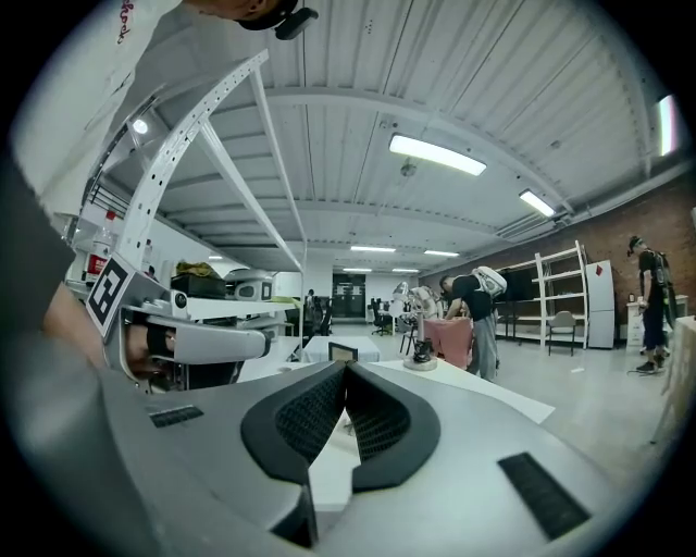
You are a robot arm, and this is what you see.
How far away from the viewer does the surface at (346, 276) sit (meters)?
It's about 4.659 m away.

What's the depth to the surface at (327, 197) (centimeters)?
The depth is 274.4 cm.

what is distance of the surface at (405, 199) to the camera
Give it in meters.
It's about 2.747 m away.

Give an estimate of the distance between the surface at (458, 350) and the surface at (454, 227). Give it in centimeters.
313.7 cm or so.

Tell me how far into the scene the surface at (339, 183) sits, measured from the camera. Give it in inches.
The depth is 93.8 in.

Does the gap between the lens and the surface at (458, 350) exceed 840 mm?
Yes.

